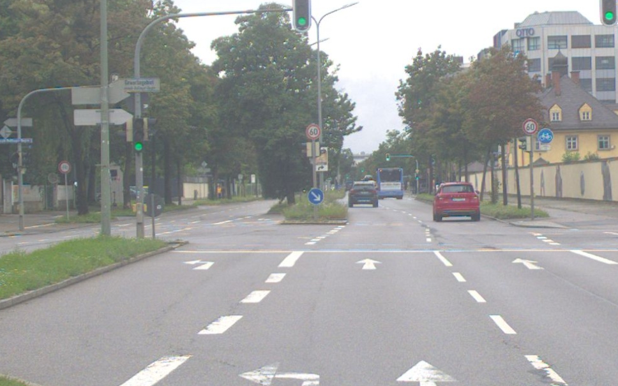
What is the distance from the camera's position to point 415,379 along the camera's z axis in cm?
1705

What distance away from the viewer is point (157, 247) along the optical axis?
43872 millimetres

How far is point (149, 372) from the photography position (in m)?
17.8

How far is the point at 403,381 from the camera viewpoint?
1690cm

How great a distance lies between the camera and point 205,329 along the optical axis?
22.9 meters
